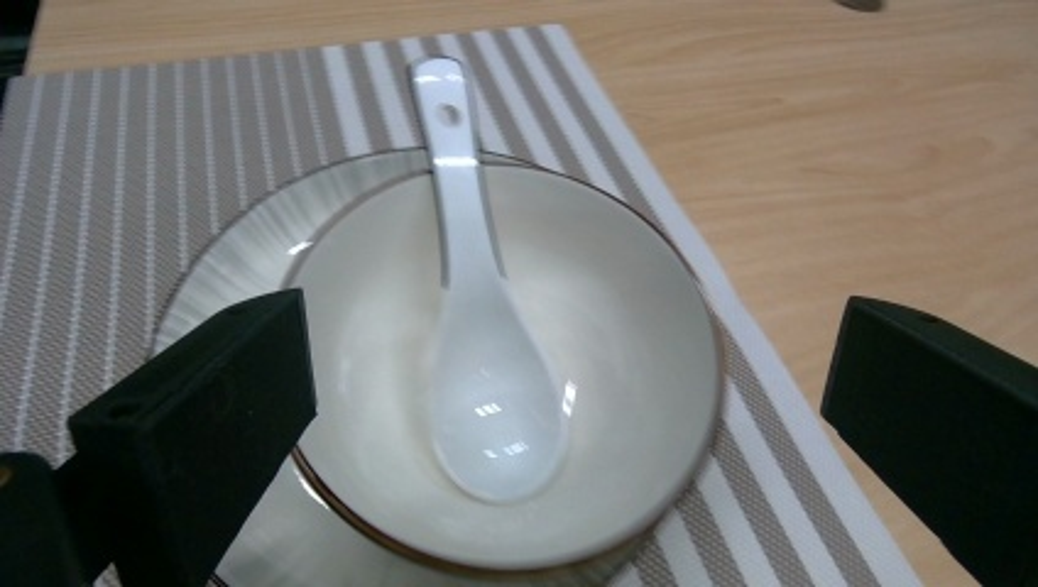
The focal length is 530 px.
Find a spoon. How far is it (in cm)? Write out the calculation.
Position in the image: (498, 421)
Endpoints: (426, 63), (513, 499)
Apparent span = √((513 − 426)² + (499 − 63)²) = 445 px
Physical span ≈ 13.2 cm
Distance = focal length × physical span / apparent span = 530 × 13.2 / 445 = 15.7 cm
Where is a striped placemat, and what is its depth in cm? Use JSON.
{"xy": [150, 147], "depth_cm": 25.7}
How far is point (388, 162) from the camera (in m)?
0.221
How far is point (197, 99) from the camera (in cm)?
27.8
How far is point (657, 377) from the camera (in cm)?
15.5
